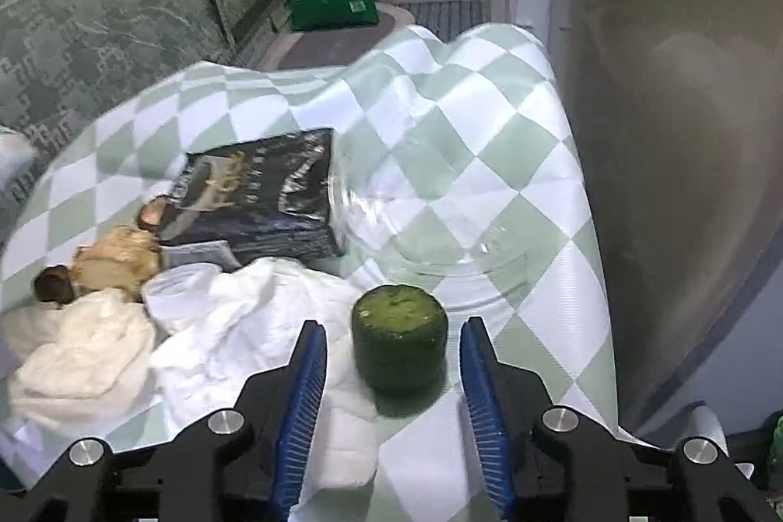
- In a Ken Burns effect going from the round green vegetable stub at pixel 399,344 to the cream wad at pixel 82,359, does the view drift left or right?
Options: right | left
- left
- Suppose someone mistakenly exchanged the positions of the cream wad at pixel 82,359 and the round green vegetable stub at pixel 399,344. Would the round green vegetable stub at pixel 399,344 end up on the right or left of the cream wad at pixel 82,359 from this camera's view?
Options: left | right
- left
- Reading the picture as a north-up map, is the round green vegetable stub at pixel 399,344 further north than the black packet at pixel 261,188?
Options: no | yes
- no
